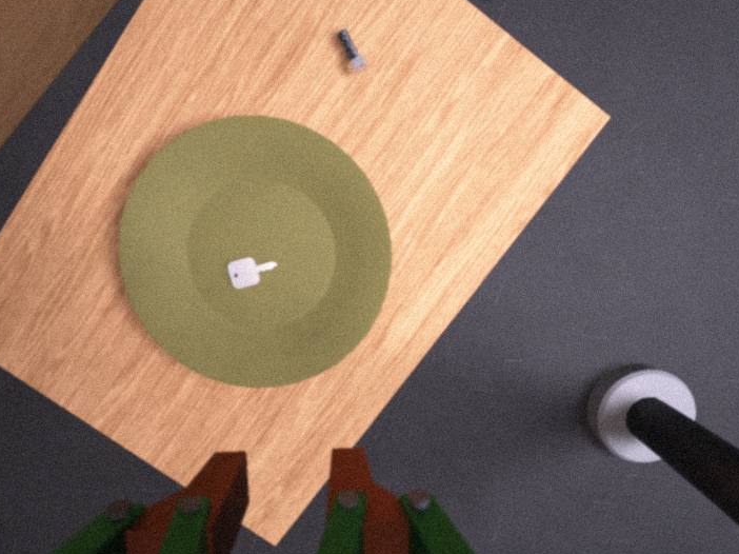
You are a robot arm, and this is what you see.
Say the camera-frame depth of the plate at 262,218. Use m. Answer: The plate at 262,218 is at a depth of 0.378 m.
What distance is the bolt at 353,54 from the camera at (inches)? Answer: From where the picture was taken, the bolt at 353,54 is about 13.9 in away.
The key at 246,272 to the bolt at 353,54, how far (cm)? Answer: A string stretched from the key at 246,272 to the bolt at 353,54 would measure 20.7 cm.
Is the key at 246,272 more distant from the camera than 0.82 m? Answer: no
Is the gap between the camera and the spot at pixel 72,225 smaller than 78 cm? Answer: yes
